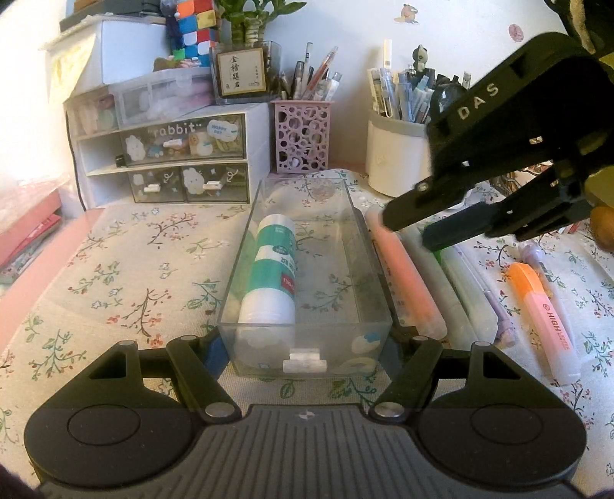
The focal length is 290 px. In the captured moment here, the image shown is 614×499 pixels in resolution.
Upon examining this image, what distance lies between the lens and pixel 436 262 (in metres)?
0.192

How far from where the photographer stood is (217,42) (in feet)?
0.874

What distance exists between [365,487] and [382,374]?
0.104 metres

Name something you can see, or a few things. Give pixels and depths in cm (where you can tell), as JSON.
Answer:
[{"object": "white pen cup", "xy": [395, 157], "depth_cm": 27.2}, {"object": "pink marker", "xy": [403, 276]}, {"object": "pink perforated pen holder", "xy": [301, 136], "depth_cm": 32.9}, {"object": "pale markers", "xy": [457, 303], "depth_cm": 15.5}, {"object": "green-and-white glue stick", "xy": [273, 273], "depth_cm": 14.9}, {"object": "clear plastic drawer box", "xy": [378, 307]}]

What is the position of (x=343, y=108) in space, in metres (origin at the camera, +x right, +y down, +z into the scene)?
(0.050, -0.206, 0.353)

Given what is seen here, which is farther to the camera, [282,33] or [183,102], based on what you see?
[282,33]

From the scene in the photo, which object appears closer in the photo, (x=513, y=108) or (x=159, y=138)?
(x=513, y=108)

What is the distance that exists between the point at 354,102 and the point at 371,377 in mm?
347

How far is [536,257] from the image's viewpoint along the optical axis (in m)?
0.193

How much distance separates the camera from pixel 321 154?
1.132ft

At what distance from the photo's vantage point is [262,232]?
189 millimetres

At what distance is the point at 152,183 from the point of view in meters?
0.271

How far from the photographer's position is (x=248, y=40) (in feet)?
0.851

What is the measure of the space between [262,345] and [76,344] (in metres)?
0.134

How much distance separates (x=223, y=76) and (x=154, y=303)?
0.261 m

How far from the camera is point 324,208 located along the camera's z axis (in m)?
0.243

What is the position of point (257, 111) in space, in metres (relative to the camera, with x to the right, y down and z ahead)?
(-0.050, -0.152, 0.266)

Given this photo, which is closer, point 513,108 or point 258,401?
point 513,108
